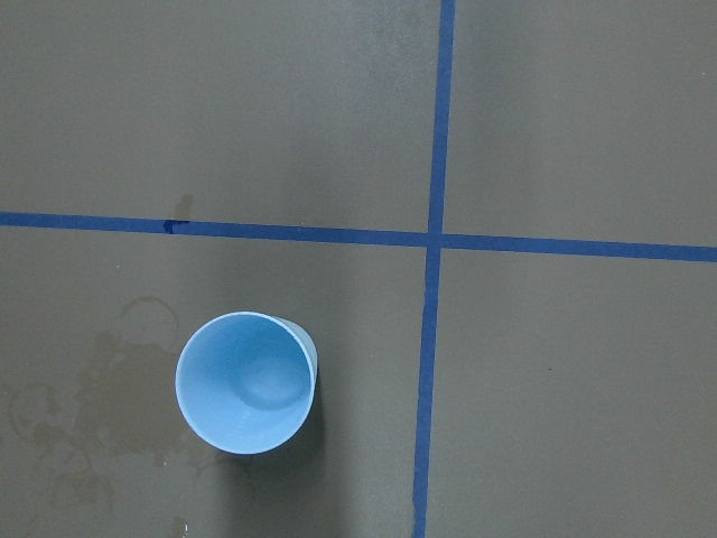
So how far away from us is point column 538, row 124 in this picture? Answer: It's 35.5 centimeters away.
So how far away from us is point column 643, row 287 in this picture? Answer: It's 34.9 centimeters away.
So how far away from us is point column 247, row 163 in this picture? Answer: It's 36.7 centimeters away.
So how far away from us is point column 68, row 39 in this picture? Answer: It's 37.8 centimeters away.
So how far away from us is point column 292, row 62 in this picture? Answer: It's 36.7 centimeters away.
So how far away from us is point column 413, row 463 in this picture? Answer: It's 35.6 centimeters away.
